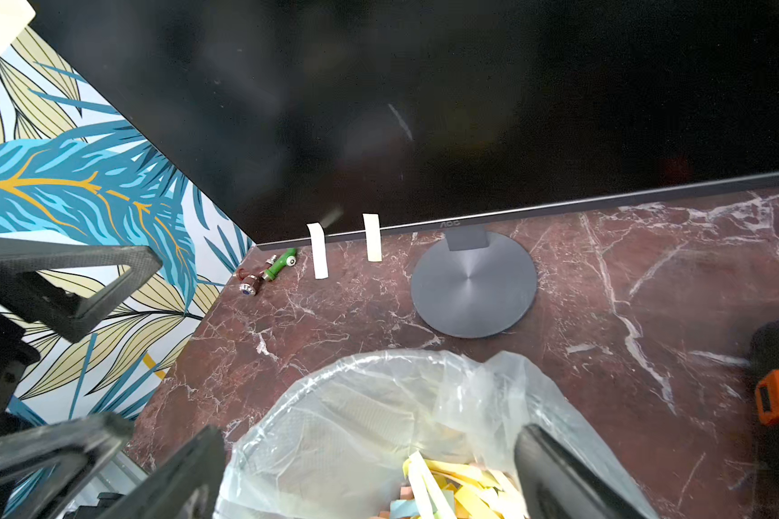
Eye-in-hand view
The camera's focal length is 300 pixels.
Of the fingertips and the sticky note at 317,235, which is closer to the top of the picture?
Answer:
the sticky note at 317,235
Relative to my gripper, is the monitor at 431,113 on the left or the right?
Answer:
right
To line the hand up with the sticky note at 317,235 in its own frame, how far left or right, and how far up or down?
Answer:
7.5 cm left, 6.6 cm down
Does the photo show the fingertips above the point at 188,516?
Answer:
yes
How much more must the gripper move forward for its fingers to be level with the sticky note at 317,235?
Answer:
around 33.5 cm
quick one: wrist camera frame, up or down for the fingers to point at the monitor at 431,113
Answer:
up
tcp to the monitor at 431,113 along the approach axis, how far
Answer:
around 22.9 cm
